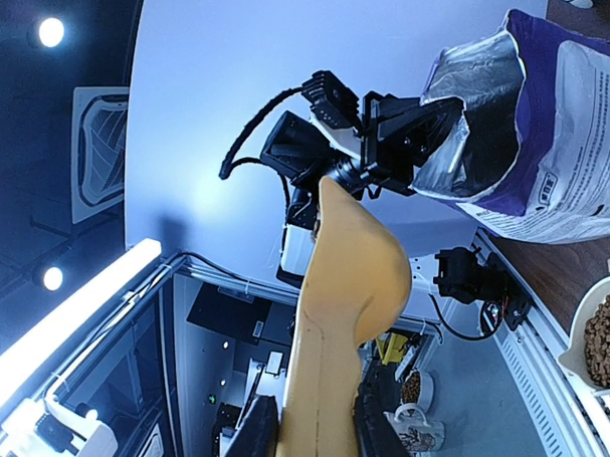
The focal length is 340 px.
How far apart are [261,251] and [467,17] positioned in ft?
2.413

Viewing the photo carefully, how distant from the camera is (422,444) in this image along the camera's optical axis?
599mm

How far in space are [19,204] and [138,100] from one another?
197.7 centimetres

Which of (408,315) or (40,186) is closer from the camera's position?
(408,315)

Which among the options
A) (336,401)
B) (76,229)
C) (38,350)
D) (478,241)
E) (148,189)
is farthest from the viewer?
(76,229)

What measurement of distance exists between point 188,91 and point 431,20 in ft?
1.866

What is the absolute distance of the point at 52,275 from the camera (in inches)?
70.01

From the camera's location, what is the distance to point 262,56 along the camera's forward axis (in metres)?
0.674

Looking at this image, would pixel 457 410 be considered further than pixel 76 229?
No

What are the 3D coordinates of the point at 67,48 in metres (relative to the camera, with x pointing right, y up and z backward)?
(-1.614, 1.214, -1.701)

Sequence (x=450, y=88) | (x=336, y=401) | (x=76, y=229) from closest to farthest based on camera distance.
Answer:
1. (x=336, y=401)
2. (x=450, y=88)
3. (x=76, y=229)

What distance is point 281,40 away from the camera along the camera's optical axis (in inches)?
25.88

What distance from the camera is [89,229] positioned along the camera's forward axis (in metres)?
2.379

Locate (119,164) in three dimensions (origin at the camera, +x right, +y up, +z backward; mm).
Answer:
(-1417, 487, -2308)

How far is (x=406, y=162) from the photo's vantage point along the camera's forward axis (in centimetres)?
31.3

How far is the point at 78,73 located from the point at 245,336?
218.7 cm

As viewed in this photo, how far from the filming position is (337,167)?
1.235 feet

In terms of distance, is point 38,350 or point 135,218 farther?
point 135,218

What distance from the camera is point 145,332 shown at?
12.449 feet

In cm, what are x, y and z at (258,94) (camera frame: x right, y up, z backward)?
(-10.2, 29.3, -70.6)

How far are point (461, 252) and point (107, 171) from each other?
7.970ft

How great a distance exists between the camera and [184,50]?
2.249 ft

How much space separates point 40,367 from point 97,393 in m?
3.757
